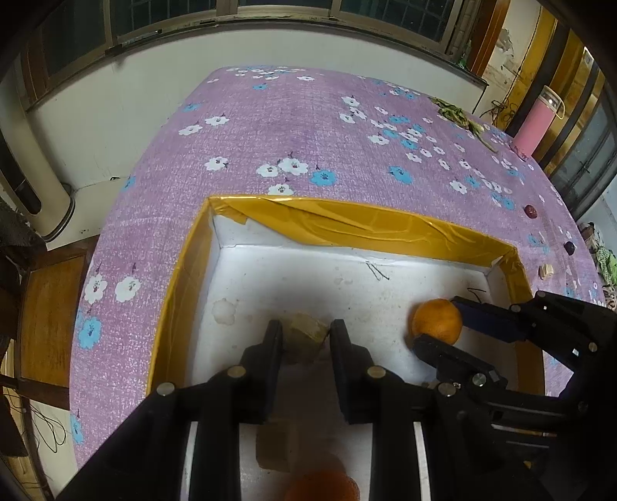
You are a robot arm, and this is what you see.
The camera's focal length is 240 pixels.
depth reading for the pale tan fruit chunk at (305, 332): 10 cm
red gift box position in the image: Red gift box not visible
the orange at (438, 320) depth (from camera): 11 cm
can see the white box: True
